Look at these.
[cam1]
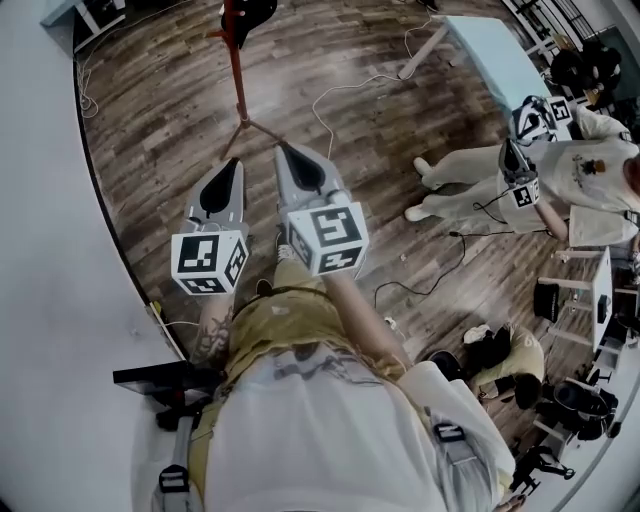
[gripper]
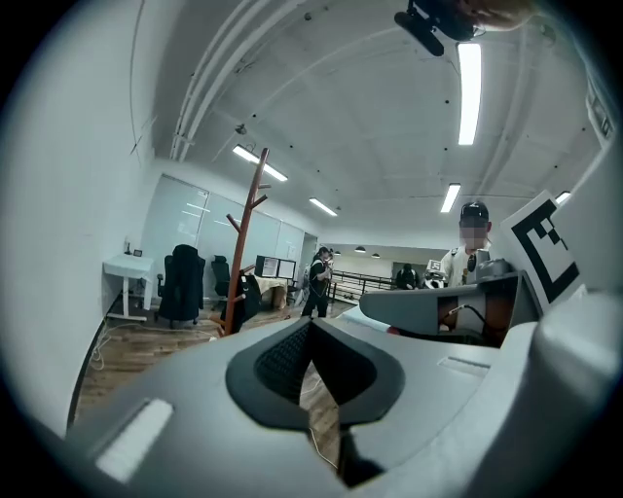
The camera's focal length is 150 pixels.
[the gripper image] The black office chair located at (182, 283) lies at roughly 150 centimeters from the camera.
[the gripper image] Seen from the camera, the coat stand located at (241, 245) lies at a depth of 55 centimeters.
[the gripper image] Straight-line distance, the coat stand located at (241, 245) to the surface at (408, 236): 491 centimeters.
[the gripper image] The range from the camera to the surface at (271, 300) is 368 centimeters.
